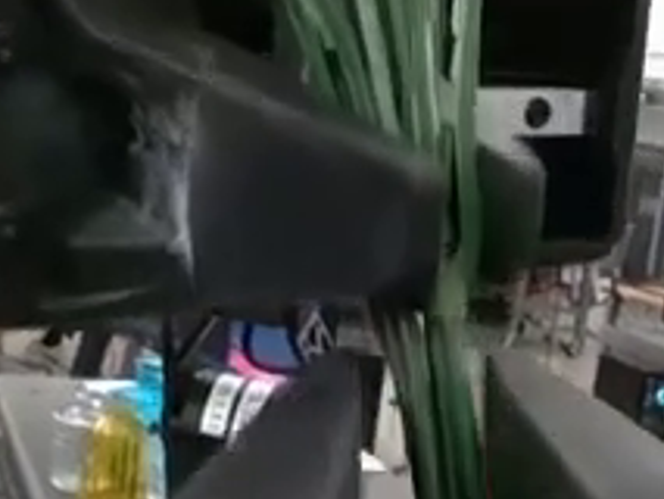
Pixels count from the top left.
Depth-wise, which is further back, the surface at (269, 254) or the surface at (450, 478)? Checking the surface at (269, 254) against the surface at (450, 478), the farther from the camera turns out to be the surface at (269, 254).
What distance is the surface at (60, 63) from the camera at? The depth at the surface at (60, 63) is 14.9 centimetres.
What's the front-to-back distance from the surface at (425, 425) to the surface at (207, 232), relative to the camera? Compared with the surface at (425, 425), the surface at (207, 232) is farther from the lens by 3.3 centimetres.
